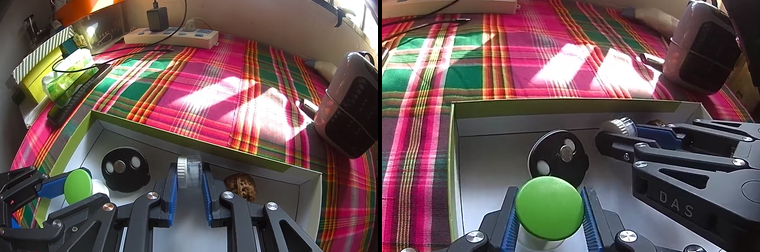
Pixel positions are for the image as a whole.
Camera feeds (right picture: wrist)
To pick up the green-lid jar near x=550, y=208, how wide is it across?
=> roughly 3.2cm
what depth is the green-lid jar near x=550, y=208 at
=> roughly 10.2cm
